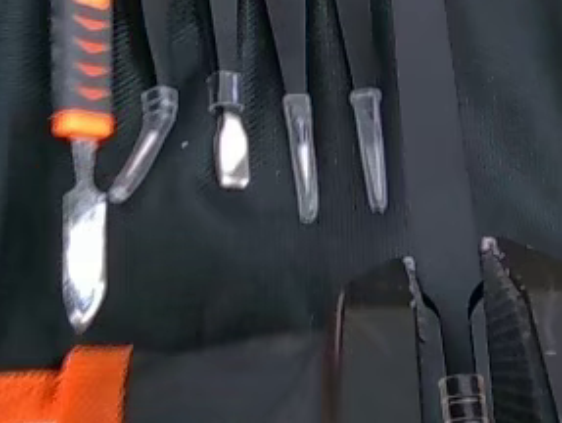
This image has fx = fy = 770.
**Could you estimate how far the spot at (136, 265) is from the camera (m)?**
0.152 m

**Is it the spot at (380, 324) or the spot at (169, 255) that's farther from the camera?**
The spot at (169, 255)

**Depth to the spot at (224, 357), please. [m]**
0.146 m

**depth from camera for the spot at (551, 284)
[m]**
0.077 m

